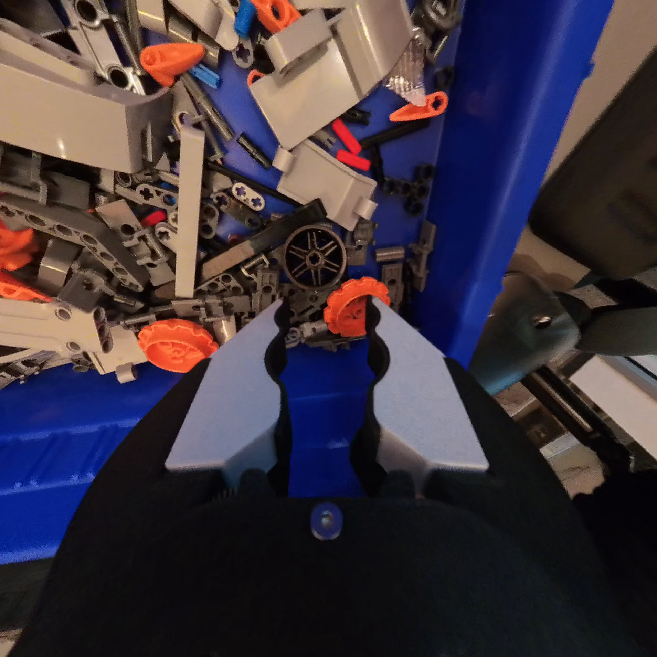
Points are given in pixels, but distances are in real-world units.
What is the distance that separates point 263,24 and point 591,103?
0.151 metres

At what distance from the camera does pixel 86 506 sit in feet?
0.181

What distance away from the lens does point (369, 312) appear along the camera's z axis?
0.404ft

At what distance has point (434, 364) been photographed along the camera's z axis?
89 millimetres

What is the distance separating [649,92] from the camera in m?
0.122

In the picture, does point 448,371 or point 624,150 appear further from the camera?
point 624,150

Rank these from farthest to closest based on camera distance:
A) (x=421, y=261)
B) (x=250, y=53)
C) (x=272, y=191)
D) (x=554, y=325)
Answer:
(x=554, y=325) > (x=421, y=261) > (x=272, y=191) > (x=250, y=53)

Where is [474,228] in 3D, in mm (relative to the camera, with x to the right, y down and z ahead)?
(62, -42, 118)

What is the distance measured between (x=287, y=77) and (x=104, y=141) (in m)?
0.068

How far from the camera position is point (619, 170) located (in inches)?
5.23

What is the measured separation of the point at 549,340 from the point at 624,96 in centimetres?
13.6

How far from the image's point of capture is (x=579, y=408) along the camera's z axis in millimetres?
258

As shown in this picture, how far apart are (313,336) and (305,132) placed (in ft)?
0.330

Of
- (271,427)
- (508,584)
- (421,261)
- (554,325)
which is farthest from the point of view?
(554,325)

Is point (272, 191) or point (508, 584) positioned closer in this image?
point (508, 584)

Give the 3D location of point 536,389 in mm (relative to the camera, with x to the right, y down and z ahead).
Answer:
(205, 60, 273)

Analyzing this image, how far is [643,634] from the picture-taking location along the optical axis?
17.2 centimetres

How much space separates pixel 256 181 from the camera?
126 mm

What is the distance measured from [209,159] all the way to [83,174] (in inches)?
1.91

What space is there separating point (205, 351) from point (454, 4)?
17.5 centimetres

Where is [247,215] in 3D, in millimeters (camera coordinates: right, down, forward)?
(-39, -54, 132)

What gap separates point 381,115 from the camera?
0.120 metres

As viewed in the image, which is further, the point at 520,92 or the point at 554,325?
the point at 554,325
